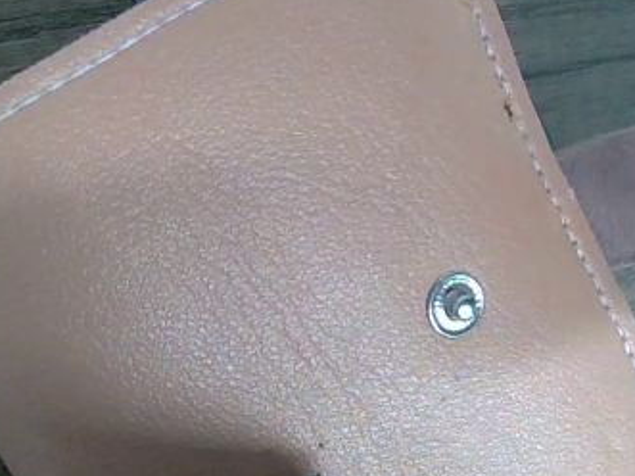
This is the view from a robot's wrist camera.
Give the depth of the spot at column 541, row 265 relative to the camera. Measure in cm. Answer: Its depth is about 10.5 centimeters.
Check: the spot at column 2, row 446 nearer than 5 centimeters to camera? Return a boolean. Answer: false
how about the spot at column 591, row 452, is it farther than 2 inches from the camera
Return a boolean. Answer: true
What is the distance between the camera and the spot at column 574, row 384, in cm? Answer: It's about 10.8 centimeters away.
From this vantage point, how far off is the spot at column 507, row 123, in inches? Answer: 4.0 inches, roughly.
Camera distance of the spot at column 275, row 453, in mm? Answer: It's roughly 91 millimeters from the lens.
